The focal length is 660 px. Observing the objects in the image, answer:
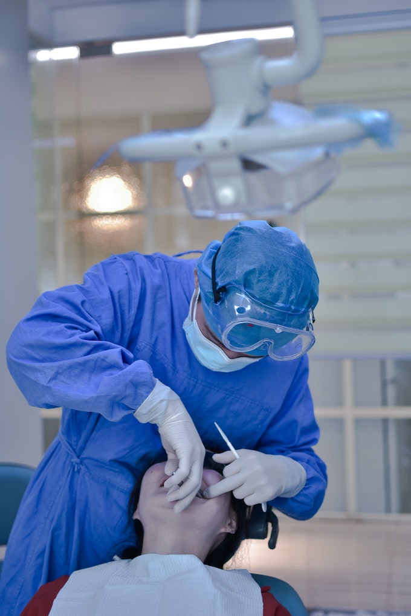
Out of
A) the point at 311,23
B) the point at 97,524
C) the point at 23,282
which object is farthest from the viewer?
the point at 23,282

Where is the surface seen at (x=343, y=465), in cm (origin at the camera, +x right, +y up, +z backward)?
(66, -75, -314)

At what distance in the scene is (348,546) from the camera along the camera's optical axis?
2.92 meters

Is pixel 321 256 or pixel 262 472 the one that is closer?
pixel 262 472

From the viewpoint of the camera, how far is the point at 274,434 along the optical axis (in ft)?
4.95

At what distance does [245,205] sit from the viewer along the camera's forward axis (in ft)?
4.90

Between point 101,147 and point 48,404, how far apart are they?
2159 mm

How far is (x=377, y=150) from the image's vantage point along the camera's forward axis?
294 cm

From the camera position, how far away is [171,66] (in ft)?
10.1

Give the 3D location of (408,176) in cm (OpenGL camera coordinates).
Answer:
(90, 58, -291)

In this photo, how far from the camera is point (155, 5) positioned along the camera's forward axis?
2.83 metres

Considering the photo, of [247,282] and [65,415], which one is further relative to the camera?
[65,415]

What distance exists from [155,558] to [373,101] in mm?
2251

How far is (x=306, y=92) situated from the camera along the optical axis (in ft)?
9.77

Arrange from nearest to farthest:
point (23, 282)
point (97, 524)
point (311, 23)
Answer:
point (311, 23)
point (97, 524)
point (23, 282)

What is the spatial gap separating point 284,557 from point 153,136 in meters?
2.07

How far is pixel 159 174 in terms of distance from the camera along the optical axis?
3137 millimetres

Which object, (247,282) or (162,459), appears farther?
(162,459)

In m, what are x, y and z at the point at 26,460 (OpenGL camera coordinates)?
(-0.79, -0.67, -2.90)

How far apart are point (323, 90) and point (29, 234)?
1468 millimetres

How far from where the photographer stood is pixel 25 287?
9.66ft

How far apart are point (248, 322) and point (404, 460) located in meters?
2.15

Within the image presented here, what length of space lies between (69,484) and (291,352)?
1.89 ft
